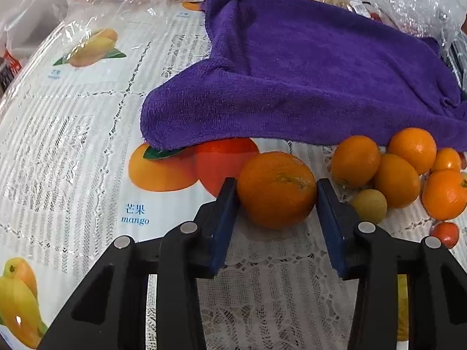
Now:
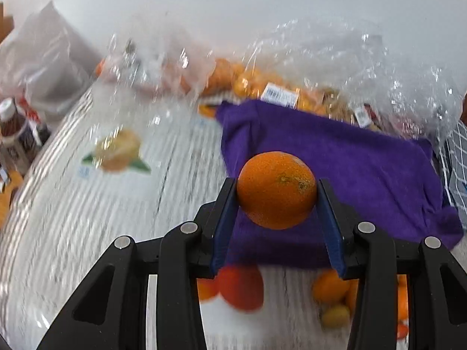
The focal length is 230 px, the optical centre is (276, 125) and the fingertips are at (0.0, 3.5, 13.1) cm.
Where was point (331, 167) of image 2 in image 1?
[333, 48]
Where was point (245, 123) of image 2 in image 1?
out of view
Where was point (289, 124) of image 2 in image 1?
[281, 8]
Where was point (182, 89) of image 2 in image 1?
out of view
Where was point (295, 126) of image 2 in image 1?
[289, 11]
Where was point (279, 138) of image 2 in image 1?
[271, 21]
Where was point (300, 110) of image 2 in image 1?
out of view
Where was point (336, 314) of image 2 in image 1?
[366, 200]
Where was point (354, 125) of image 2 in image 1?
[353, 13]
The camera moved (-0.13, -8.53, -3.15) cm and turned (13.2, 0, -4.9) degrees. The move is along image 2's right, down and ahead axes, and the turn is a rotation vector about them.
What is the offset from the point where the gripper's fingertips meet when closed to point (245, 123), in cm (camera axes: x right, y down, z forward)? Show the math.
Same point in image 1: out of view, so can't triangulate
Depth ≈ 27.6 cm
Right of the camera ≈ -3.9 cm
Down from the camera ≈ -0.2 cm
Offset = (right, down, depth) - fingertips = (-3.9, -0.2, 27.6) - (0.0, 3.5, 13.1) = (-3.9, -3.7, 14.5) cm
Between the fingers? no
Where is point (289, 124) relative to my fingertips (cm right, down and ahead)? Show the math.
Same point in image 1: (281, 8)
Lens distortion: too large to triangulate
Depth ≈ 33.7 cm
Right of the camera = (x - centre x) × depth / focal length = (289 - 276) × 33.7 / 230 = 1.9 cm
Down from the camera = (y - centre y) × depth / focal length = (124 - 125) × 33.7 / 230 = -0.1 cm
Offset = (right, down, depth) - fingertips = (1.9, -0.1, 33.7) - (0.0, 3.5, 13.1) = (1.9, -3.6, 20.6) cm
Between the fingers? no
